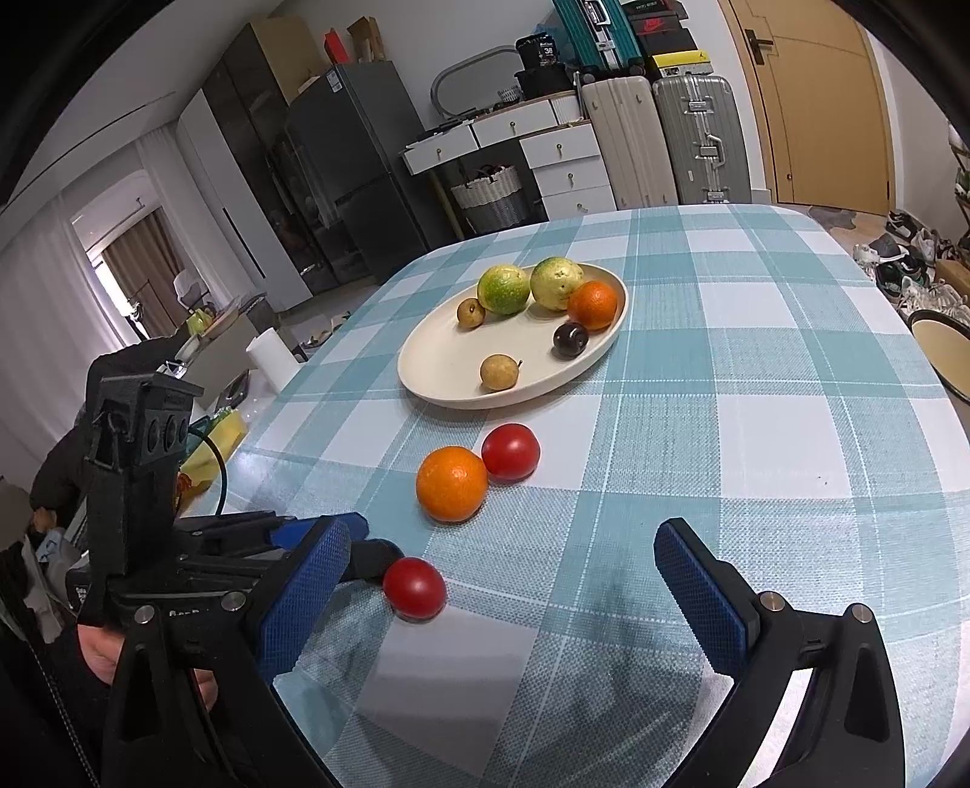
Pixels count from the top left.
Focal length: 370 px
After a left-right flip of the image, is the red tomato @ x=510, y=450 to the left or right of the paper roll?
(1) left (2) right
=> 1
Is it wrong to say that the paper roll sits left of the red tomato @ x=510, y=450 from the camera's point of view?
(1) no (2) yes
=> 1
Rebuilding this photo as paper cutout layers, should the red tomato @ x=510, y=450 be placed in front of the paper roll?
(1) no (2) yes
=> 2
